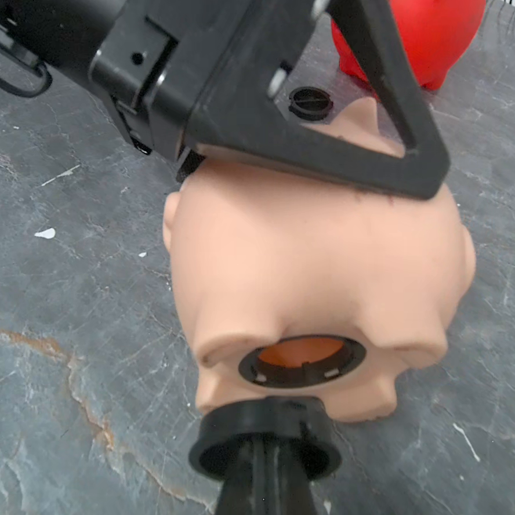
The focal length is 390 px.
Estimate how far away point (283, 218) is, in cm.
11.1
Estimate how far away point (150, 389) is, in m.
0.17
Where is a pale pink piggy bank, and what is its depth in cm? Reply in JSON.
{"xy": [322, 276], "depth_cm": 10.9}
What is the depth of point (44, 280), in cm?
20.1
